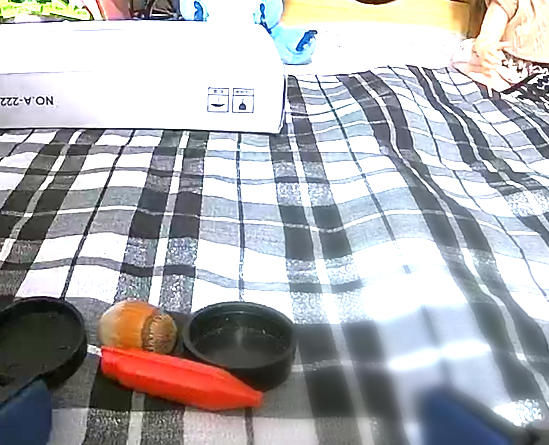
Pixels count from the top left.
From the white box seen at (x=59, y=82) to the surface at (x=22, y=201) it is 98 mm.
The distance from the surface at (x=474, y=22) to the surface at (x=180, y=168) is 448 mm.
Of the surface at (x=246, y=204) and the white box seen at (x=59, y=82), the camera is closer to the surface at (x=246, y=204).
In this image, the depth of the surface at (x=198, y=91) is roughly 321 mm.
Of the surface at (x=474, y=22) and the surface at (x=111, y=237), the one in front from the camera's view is the surface at (x=111, y=237).
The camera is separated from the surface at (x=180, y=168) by 283 mm.
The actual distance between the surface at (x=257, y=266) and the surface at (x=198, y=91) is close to 142 mm.
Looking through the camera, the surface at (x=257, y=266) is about 218 mm away.
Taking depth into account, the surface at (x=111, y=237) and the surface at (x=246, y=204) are 68 mm apart.
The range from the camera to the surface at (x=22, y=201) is 243 mm.
